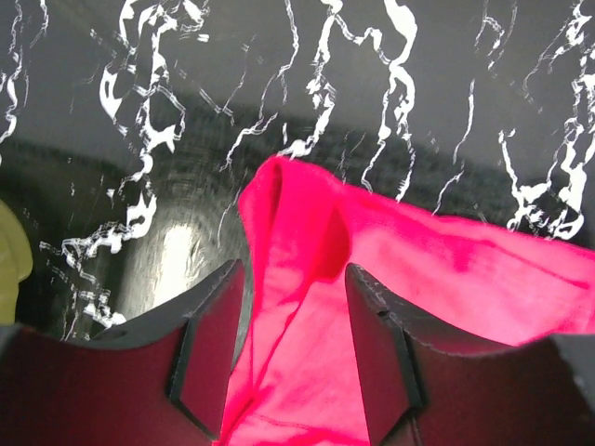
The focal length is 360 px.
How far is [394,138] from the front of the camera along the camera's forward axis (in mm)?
233

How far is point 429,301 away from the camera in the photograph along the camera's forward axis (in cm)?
21.5

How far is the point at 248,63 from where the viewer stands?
0.220 m

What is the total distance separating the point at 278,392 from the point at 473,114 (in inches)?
8.64

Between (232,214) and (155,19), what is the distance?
124 millimetres

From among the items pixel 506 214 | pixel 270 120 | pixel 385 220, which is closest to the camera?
pixel 385 220

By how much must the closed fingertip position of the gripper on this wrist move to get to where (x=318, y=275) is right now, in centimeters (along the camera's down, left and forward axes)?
(1.0, -1.3, 6.4)

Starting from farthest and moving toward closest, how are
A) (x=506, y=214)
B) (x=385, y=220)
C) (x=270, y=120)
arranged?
(x=506, y=214) → (x=270, y=120) → (x=385, y=220)

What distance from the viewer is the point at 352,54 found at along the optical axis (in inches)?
8.85

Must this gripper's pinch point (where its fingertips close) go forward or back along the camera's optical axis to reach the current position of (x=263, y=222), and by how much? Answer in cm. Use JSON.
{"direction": "forward", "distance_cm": 6.3}

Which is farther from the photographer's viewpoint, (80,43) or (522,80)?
(522,80)

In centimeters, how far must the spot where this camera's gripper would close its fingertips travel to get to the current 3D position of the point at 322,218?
6.5

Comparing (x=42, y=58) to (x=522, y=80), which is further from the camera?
(x=522, y=80)

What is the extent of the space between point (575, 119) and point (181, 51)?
0.260 metres

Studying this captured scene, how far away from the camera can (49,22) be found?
20.8cm

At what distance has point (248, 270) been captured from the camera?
23.3 centimetres

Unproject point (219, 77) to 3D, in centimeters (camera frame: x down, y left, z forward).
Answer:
(-9.1, 4.8, 21.9)

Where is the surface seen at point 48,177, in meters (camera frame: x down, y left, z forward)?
(-0.029, 0.151, 0.217)

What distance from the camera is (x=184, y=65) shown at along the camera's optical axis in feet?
0.711

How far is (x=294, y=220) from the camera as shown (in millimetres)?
209

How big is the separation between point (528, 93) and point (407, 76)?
0.274 ft

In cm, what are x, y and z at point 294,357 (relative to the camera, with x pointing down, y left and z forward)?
(8.3, 0.3, 22.8)

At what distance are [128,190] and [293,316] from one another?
0.128 m

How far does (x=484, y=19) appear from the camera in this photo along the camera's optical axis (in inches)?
9.04

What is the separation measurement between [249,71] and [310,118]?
0.154ft

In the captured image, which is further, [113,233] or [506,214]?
[506,214]

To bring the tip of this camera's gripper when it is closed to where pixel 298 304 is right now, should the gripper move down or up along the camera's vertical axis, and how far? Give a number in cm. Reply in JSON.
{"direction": "down", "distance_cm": 2.8}
